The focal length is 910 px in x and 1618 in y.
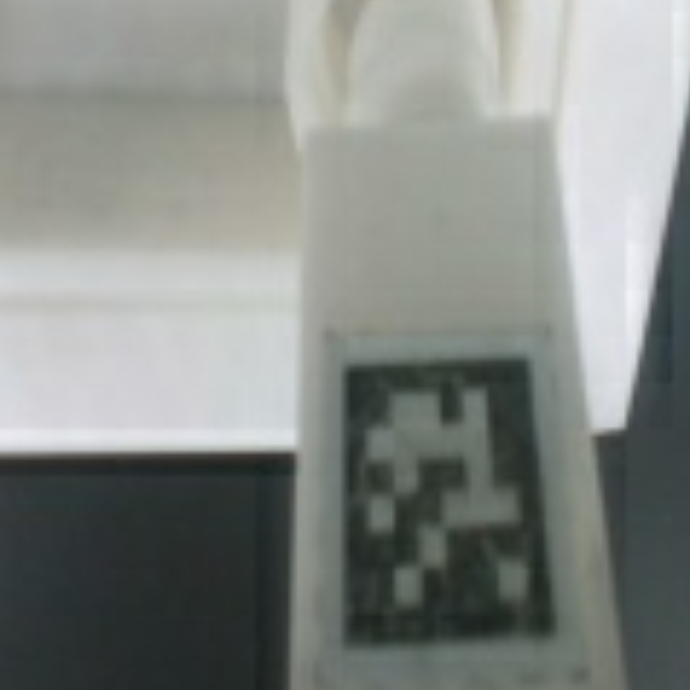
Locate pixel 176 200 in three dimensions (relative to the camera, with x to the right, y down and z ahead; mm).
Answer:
(-29, -14, 161)

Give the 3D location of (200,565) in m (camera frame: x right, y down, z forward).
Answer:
(-0.036, 0.031, 0.231)

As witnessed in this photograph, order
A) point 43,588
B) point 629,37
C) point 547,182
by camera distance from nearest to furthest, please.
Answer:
point 547,182 → point 629,37 → point 43,588

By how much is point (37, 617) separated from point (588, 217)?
0.509ft

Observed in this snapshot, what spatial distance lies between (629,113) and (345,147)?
0.221ft

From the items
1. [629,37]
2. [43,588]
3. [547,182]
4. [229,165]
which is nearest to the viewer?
[547,182]

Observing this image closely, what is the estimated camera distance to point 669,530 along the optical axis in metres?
0.228

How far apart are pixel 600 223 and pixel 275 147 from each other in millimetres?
58

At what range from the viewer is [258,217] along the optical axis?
160 millimetres

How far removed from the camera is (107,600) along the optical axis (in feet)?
0.774

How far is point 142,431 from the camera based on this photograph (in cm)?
17.1

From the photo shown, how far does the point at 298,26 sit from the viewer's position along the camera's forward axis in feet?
0.448

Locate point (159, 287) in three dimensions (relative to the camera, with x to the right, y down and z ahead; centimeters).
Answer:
(-3.1, -0.5, 15.9)

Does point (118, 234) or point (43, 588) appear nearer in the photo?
point (118, 234)

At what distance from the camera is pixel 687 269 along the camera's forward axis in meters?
0.194

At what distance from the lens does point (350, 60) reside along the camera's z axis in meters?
0.141

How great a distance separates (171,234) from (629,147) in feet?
0.252

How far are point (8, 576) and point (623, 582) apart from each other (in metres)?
0.156

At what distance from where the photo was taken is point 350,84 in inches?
5.45

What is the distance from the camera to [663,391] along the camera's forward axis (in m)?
0.209

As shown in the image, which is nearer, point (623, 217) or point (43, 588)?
point (623, 217)

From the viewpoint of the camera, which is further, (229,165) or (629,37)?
(229,165)
